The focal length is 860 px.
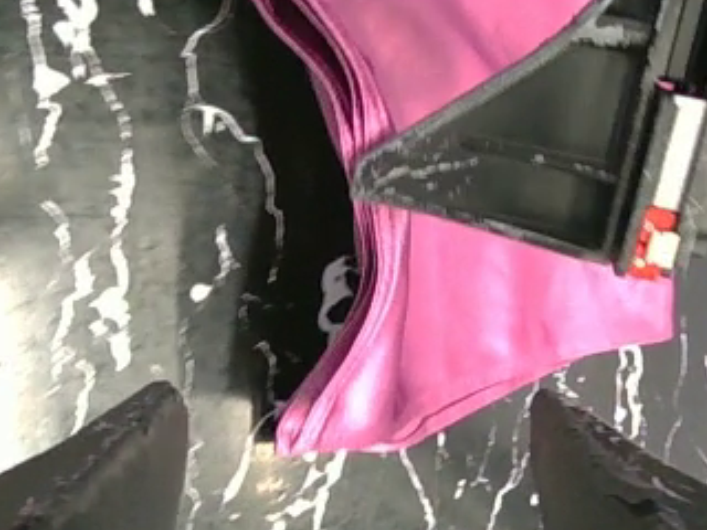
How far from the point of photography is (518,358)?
37.6cm

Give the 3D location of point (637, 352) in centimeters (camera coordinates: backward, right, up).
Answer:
(-44.8, 15.0, -4.6)

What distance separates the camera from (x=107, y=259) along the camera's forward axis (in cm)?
27.3

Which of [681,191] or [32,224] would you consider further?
[32,224]

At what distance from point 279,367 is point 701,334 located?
0.278 metres

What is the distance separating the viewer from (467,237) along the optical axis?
13.87 inches

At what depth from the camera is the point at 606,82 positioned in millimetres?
237

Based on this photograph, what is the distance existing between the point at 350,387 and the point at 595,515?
0.663 feet

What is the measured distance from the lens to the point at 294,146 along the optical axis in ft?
1.006

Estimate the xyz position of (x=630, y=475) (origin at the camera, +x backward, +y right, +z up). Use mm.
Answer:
(-100, 33, -25)

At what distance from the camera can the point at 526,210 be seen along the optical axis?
0.252 meters

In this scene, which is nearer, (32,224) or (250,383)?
(32,224)

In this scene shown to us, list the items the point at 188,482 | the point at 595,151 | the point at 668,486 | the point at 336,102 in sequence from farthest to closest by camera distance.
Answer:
the point at 188,482
the point at 336,102
the point at 595,151
the point at 668,486

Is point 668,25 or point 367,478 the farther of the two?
point 367,478

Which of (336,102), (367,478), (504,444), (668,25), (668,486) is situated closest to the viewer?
(668,486)

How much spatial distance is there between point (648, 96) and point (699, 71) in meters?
0.015

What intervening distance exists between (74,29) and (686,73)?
173 millimetres

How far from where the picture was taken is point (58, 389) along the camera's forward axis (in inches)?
10.64

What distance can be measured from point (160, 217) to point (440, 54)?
12.5 cm

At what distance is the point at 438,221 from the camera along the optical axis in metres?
0.342

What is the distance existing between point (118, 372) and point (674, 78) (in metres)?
0.189

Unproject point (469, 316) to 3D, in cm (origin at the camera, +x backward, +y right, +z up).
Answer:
(-35.8, 4.8, -2.2)

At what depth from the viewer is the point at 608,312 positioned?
1.337 feet
